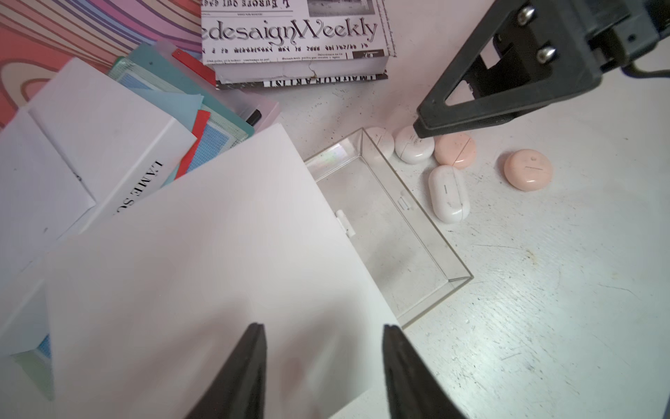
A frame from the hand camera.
> Which image half, right or left, should the arm drop a lid in so it is on the other side from the part of the beige-pink cases near (528, 169)?
left
> After the wrist spins the camera 180 degrees about its viewing axis, where does the white drawer cabinet near (217, 271) appear, left or right?
right
> If air were blown at the white pebble-shaped earphone cases near (448, 194) from the photo's middle outward, which way would the white pebble-shaped earphone cases near (448, 194) be pushed, left or right?
right
> Which way does the white pebble-shaped earphone cases near (448, 194) travel if it's shoved outward, away from the photo's middle, right or left?
right
